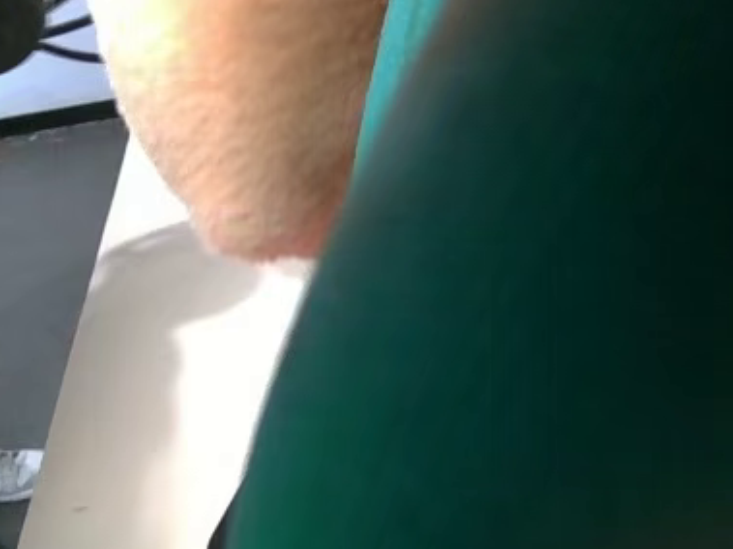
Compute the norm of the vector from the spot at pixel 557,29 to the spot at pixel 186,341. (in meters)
0.321 meters
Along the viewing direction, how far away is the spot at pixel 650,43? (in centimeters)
5.1 centimeters
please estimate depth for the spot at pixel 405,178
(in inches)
2.1 inches
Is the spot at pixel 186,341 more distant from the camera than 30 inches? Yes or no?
no
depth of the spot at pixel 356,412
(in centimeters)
5.6 centimeters
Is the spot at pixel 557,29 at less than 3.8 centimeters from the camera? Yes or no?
no
